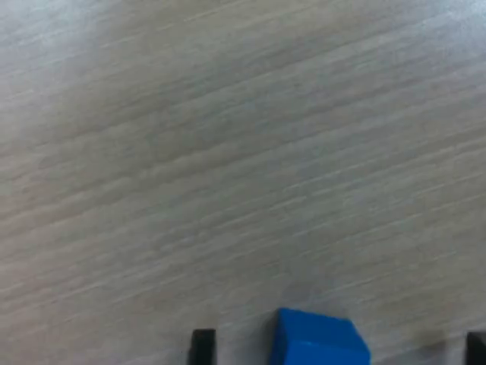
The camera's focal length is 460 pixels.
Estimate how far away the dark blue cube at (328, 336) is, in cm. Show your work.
Real size ~ 2.7 cm
Edge pixels: (275, 336), (359, 336)
Size in the image = 359 - 275 = 84 px
Distance from the camera = focal length * real size / size in the image = 460 * 2.7 / 84 = 14.8 cm
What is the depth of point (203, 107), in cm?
15.2
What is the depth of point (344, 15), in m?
0.15
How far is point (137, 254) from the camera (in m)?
0.16
